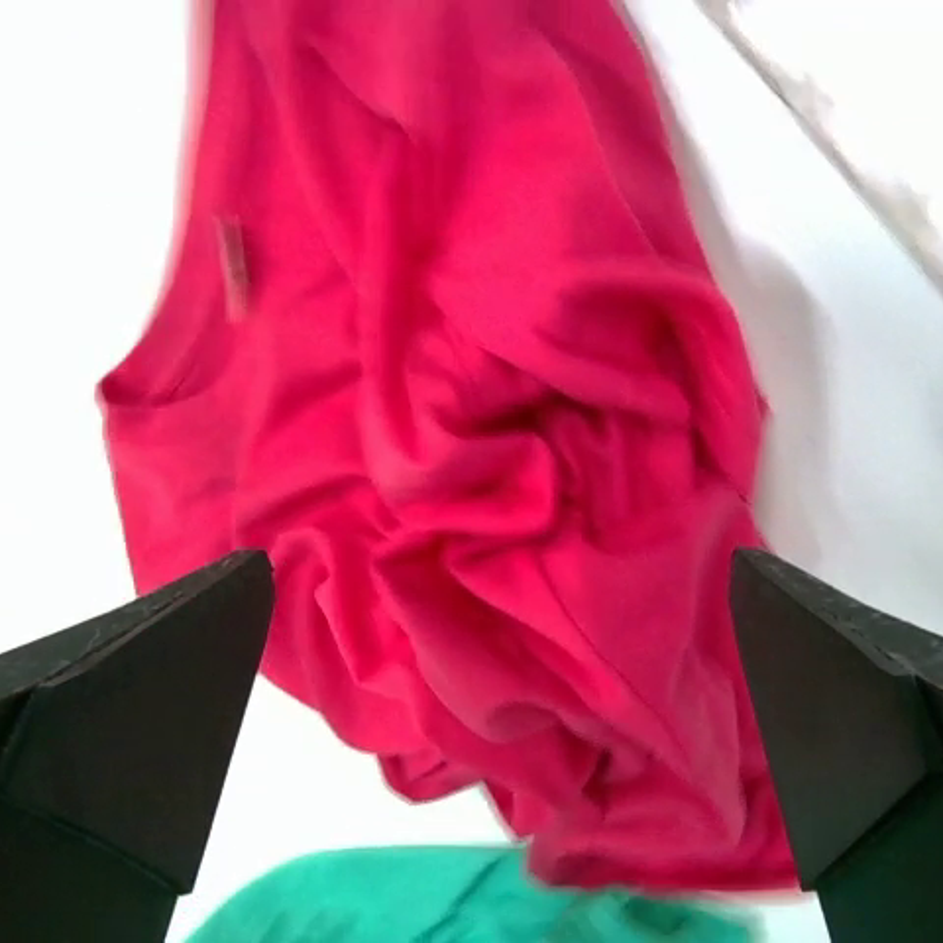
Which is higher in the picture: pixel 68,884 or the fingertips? The fingertips.
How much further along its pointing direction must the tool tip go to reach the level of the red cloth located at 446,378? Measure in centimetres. 7.7 centimetres.
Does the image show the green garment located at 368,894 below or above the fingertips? Below.
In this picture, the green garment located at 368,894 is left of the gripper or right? Left.
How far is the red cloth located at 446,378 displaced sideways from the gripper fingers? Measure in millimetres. Left by 16 millimetres.
